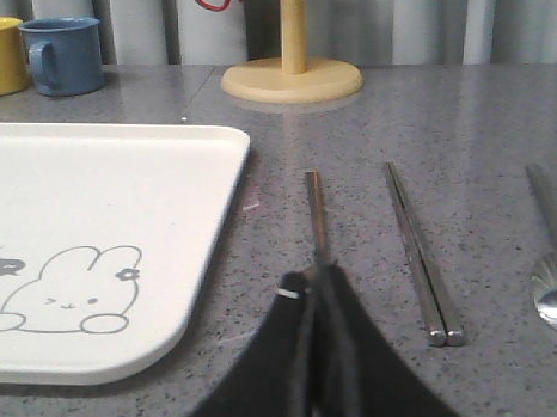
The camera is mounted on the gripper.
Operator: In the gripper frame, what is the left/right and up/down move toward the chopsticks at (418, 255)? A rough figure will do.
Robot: right 5 centimeters / down 9 centimeters
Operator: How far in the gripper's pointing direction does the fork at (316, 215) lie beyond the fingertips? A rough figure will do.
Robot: 22 centimeters
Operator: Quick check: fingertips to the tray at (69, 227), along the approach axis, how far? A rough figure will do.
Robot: 20 centimeters
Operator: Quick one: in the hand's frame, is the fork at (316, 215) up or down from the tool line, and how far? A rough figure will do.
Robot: down 9 centimeters
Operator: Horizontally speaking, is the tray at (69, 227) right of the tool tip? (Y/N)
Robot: N
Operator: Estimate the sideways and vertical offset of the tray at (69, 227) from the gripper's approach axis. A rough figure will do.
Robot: left 14 centimeters / down 9 centimeters
